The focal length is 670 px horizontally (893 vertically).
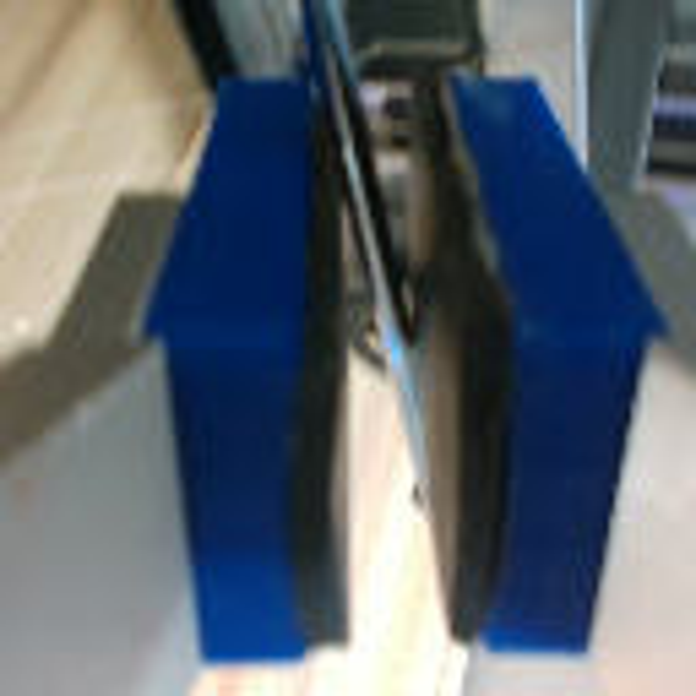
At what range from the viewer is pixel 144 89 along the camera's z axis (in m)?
0.172

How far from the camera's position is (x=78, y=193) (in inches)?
6.30

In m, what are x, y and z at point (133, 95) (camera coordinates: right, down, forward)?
(-0.054, -0.047, 0.170)

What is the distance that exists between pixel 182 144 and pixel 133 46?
0.078 ft

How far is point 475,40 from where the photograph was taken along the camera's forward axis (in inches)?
6.95

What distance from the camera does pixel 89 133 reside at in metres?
0.161

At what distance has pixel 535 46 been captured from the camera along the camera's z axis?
0.166m

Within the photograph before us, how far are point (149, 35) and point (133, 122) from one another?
1.7 centimetres

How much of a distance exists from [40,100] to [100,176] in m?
0.019

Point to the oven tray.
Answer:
(350, 193)

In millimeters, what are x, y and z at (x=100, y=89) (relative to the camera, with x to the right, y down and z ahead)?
(-59, -46, 162)

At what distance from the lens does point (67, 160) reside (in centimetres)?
15.7

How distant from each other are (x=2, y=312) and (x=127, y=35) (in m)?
0.059

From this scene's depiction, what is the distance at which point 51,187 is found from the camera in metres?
0.154

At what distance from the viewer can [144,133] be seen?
0.174 metres
